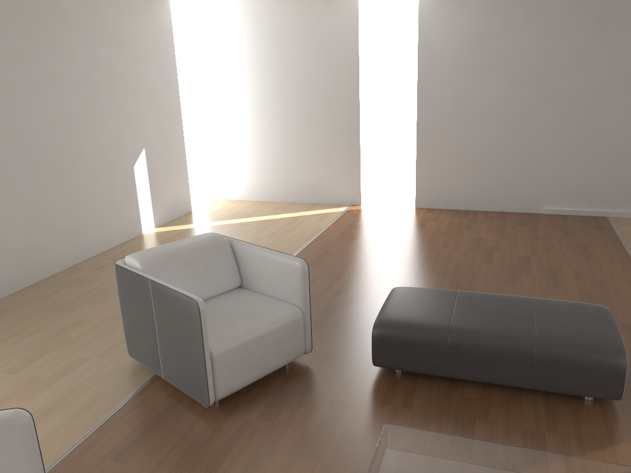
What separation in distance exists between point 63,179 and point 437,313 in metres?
3.72

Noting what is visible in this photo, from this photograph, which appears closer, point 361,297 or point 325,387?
point 325,387

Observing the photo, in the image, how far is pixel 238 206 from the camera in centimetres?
734

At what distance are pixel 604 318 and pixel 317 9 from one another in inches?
198

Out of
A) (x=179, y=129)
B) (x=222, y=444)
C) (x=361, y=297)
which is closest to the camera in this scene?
(x=222, y=444)

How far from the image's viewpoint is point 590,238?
5.42 m

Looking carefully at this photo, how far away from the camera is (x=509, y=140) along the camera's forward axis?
20.6ft

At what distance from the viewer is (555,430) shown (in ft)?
8.59

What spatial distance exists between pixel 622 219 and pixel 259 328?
15.9 feet

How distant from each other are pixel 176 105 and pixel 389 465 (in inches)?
222

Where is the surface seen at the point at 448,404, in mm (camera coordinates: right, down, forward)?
(697, 878, 2856)

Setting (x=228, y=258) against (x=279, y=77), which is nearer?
(x=228, y=258)

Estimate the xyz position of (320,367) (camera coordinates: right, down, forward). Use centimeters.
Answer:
(3, 78, 326)

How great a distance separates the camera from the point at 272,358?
305cm

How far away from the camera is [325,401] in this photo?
115 inches

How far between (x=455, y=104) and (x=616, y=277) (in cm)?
281

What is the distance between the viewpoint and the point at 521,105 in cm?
614

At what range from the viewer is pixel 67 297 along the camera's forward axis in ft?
14.7

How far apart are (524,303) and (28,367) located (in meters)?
3.04

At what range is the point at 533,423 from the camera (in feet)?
8.79

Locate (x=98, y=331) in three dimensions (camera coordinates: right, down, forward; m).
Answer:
(-1.53, 0.67, 3.84)

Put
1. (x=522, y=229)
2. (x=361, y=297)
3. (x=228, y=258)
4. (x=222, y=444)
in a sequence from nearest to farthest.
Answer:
(x=222, y=444), (x=228, y=258), (x=361, y=297), (x=522, y=229)

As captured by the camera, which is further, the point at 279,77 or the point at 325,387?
the point at 279,77
